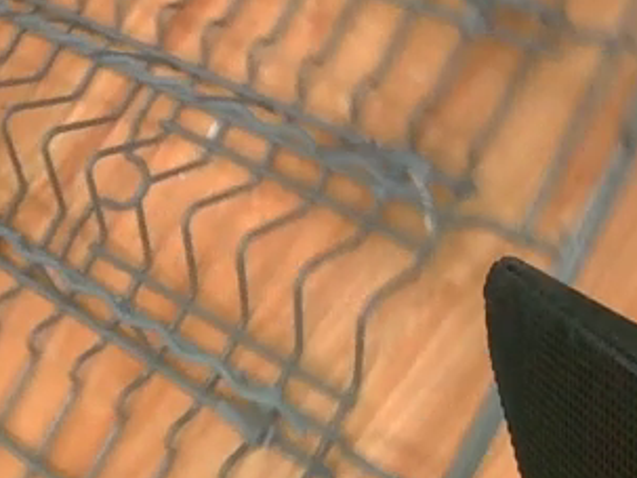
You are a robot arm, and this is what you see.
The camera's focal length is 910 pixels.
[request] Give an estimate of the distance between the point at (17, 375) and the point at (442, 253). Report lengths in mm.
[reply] around 212 mm
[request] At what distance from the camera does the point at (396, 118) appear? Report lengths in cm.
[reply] around 41.5 cm
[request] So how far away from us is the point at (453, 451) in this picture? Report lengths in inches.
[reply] around 14.8 in
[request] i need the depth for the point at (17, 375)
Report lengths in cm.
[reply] around 43.7 cm
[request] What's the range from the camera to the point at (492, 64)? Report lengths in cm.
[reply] around 40.8 cm
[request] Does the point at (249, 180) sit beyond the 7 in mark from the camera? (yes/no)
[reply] yes
